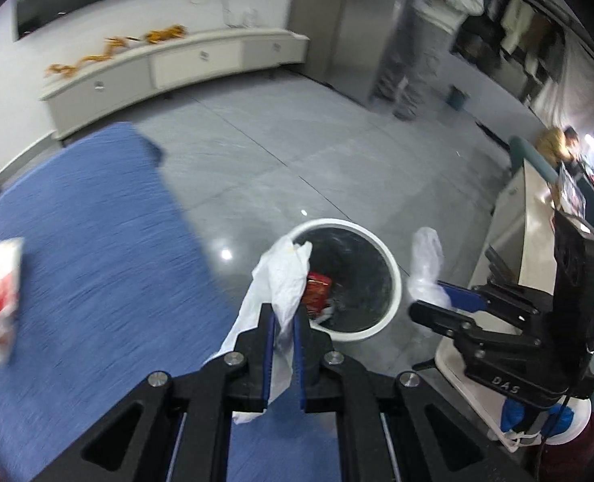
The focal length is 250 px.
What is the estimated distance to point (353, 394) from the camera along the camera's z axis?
0.062m

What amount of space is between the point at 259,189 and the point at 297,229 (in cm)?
46.3

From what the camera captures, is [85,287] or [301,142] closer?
[85,287]

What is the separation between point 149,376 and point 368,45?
5.992 feet

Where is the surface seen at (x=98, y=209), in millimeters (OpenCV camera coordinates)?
(-204, -34, 195)

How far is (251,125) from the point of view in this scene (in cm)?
113.8

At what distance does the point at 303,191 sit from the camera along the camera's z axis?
91.4 centimetres

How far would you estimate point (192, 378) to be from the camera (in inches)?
2.72

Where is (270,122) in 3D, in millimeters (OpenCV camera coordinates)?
(-131, -622, 1186)

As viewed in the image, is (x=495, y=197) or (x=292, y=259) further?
(x=495, y=197)

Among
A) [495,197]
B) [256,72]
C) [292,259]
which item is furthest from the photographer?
[256,72]

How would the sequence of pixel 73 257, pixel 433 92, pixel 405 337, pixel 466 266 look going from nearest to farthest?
pixel 73 257 → pixel 405 337 → pixel 466 266 → pixel 433 92

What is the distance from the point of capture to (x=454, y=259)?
0.863 m

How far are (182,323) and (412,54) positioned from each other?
2.048m

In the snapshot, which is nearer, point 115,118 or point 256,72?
point 115,118

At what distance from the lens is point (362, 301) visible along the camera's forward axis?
55.0cm

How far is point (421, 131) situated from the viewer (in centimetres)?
152.7

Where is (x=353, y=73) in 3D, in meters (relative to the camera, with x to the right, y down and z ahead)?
(0.408, -1.172, 1.422)

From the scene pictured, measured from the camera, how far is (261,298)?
4.79 inches

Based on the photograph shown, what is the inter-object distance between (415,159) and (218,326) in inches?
55.25

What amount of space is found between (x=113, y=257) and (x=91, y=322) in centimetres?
6.1

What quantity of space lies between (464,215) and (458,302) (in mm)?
1157

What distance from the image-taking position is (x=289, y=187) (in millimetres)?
914
